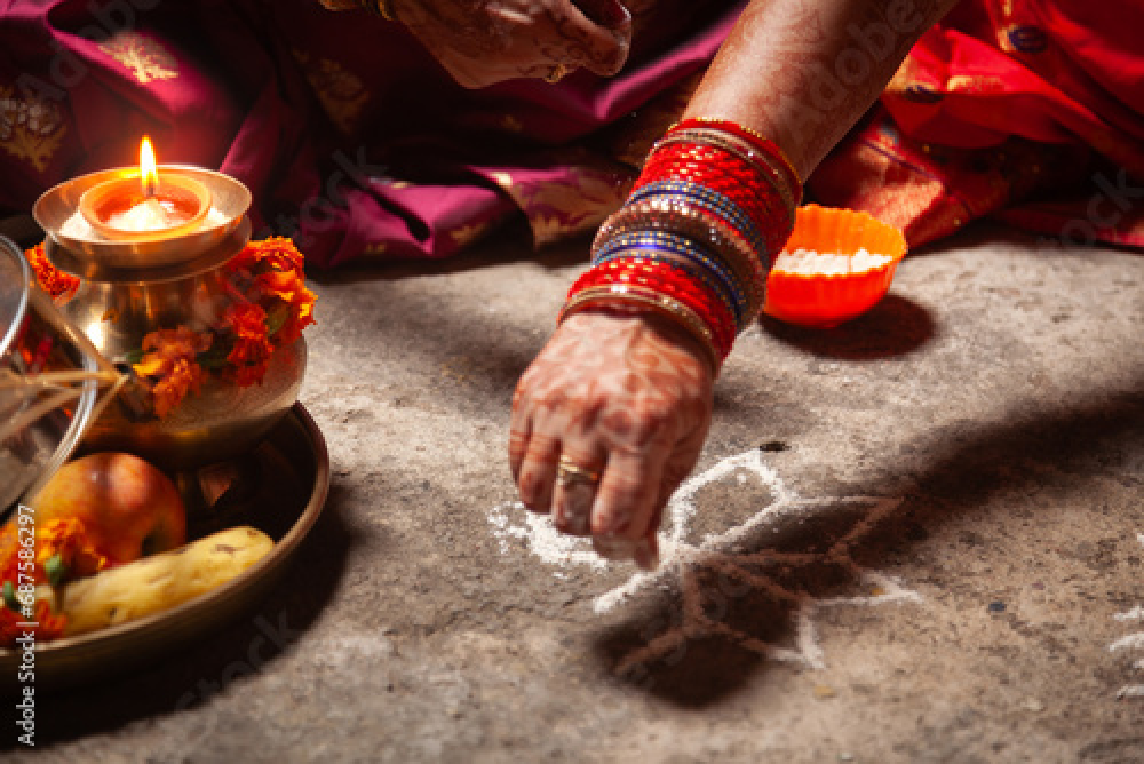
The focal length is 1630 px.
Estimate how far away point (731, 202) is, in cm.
79.5
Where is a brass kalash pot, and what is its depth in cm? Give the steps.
Pixel: (165, 303)
Edges: (110, 170), (223, 460)
Span in pixels = sqrt((223 - 110)^2 + (460 - 170)^2) = 311 px
True span ≈ 15.0 cm
Depth = focal length * true span / span in pixels = 1630 * 15.0 / 311 = 78.6 cm
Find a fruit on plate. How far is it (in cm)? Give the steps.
Pixel: (156, 579)
Edges: (56, 611), (271, 540)
Span in pixels = sqrt((271 - 56)^2 + (611 - 540)^2) = 226 px
True span ≈ 10.3 cm
Depth = focal length * true span / span in pixels = 1630 * 10.3 / 226 = 74.3 cm
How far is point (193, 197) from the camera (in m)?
0.79
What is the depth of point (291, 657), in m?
0.77
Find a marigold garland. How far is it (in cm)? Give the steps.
Pixel: (227, 339)
Edges: (58, 300), (312, 307)
Span in pixels = sqrt((312 - 58)^2 + (307 - 300)^2) = 254 px
True span ≈ 12.4 cm
Depth = focal length * true span / span in pixels = 1630 * 12.4 / 254 = 79.6 cm
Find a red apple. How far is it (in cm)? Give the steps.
Pixel: (117, 504)
Edges: (44, 486), (186, 527)
Span in pixels = sqrt((186 - 44)^2 + (527 - 486)^2) = 148 px
True span ≈ 6.9 cm
Depth = focal length * true span / span in pixels = 1630 * 6.9 / 148 = 76.0 cm
